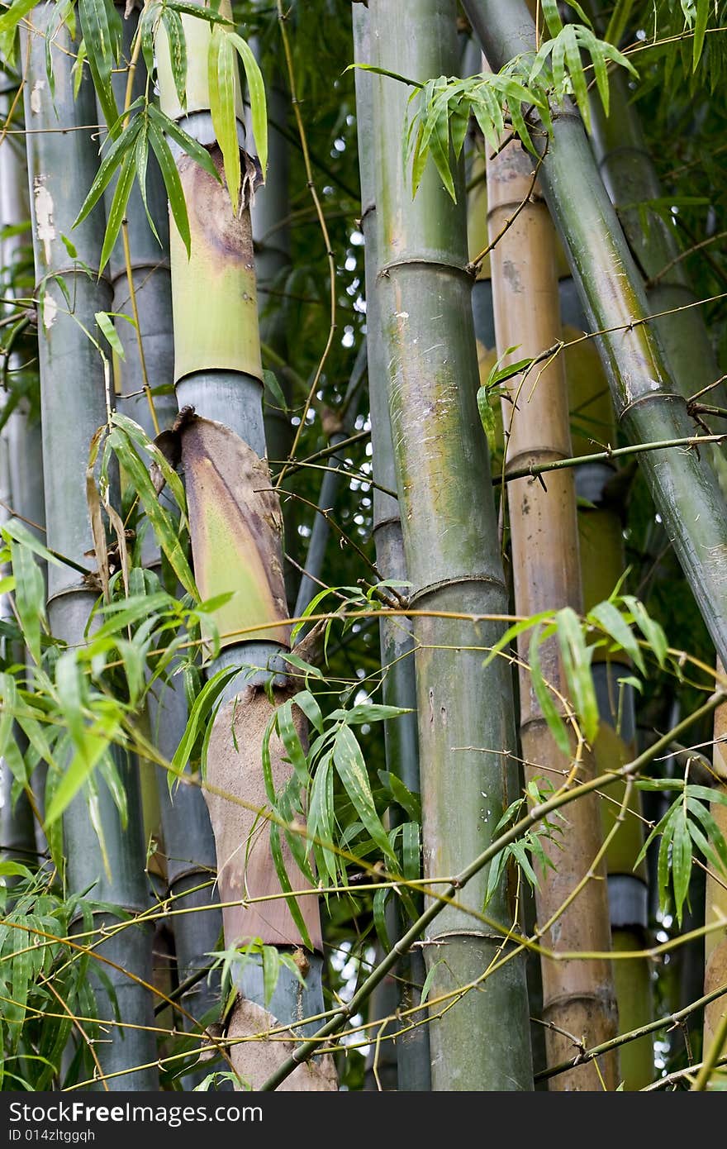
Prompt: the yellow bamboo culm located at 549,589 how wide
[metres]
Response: 0.07 metres

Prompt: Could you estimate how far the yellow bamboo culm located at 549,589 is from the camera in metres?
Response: 2.88 metres

